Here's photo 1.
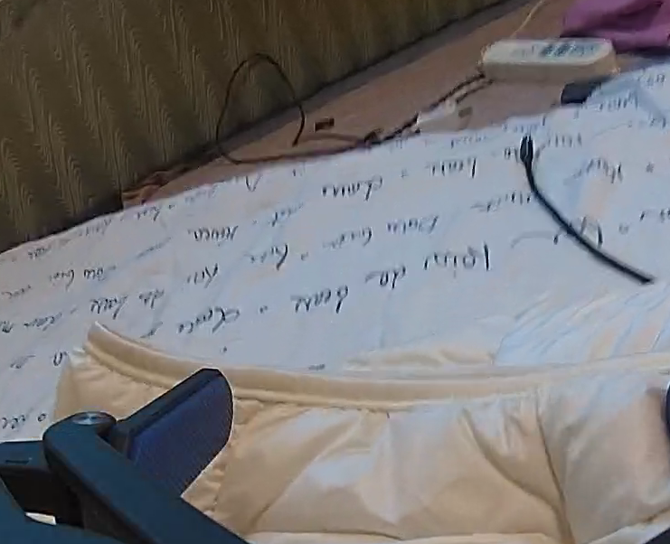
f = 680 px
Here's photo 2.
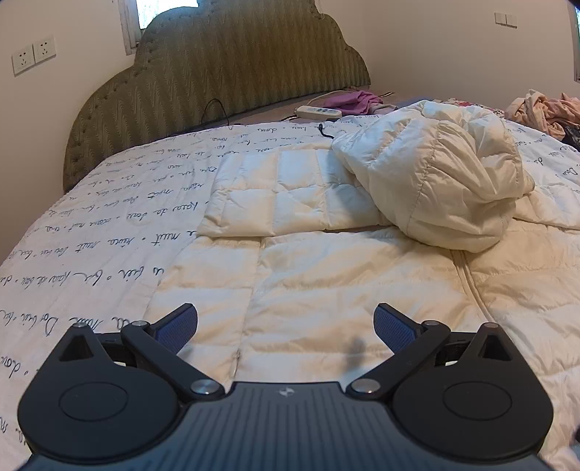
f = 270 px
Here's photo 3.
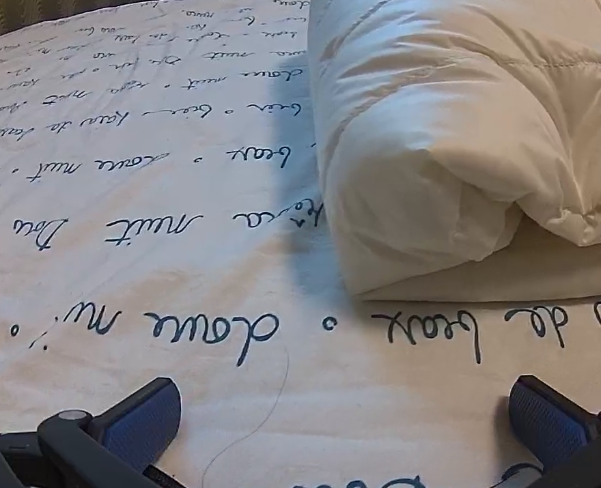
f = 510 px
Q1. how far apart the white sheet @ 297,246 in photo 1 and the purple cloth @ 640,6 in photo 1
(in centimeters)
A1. 57.7

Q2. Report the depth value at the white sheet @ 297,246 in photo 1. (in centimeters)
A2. 45.7

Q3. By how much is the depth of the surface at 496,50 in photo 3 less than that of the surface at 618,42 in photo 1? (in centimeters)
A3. 57.5

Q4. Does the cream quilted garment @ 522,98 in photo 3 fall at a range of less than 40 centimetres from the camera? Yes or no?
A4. yes

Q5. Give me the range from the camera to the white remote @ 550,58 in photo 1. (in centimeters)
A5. 73.7

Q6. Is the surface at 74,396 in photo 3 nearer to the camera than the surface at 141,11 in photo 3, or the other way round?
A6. surface at 74,396 in photo 3

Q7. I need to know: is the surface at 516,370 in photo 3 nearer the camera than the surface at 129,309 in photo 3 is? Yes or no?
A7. yes

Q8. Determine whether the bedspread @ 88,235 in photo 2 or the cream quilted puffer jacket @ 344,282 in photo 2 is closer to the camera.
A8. cream quilted puffer jacket

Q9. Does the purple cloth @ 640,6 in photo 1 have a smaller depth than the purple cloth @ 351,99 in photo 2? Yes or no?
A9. yes

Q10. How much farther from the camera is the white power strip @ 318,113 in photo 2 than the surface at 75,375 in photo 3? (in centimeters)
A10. 73.4

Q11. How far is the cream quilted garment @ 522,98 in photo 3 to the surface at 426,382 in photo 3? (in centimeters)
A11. 10.1

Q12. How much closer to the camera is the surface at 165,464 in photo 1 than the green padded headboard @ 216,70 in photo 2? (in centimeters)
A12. 86.7

